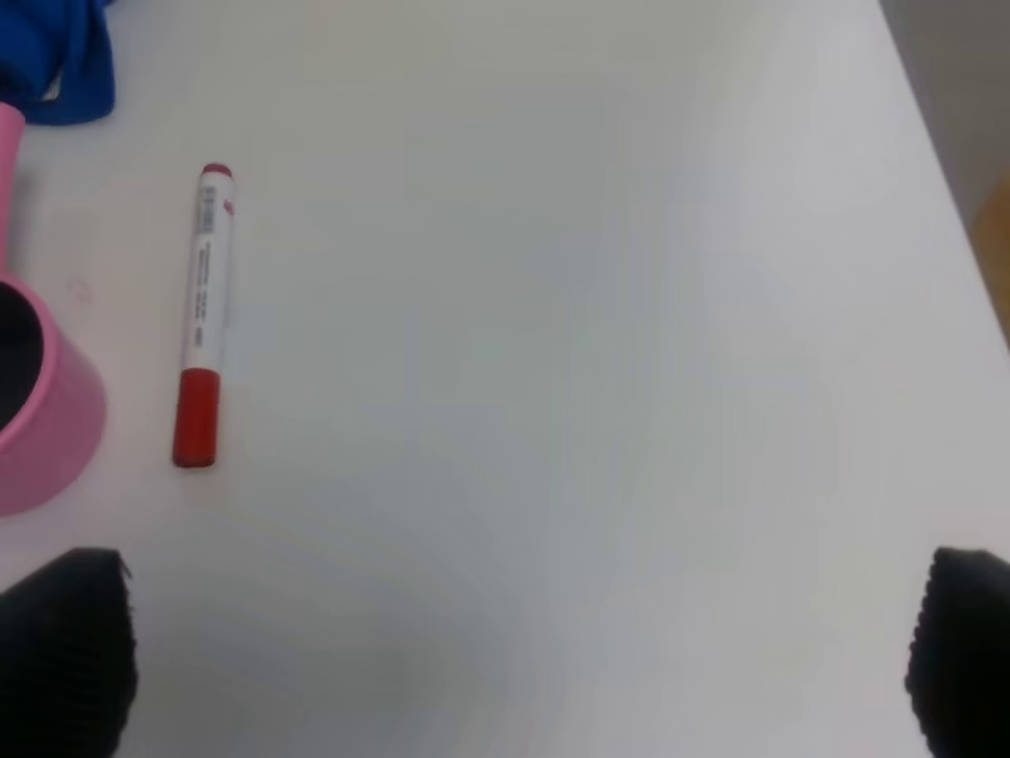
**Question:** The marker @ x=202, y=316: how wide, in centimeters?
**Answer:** Maybe 1.6 centimeters.

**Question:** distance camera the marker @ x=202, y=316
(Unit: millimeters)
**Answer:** I'd say 391 millimeters.

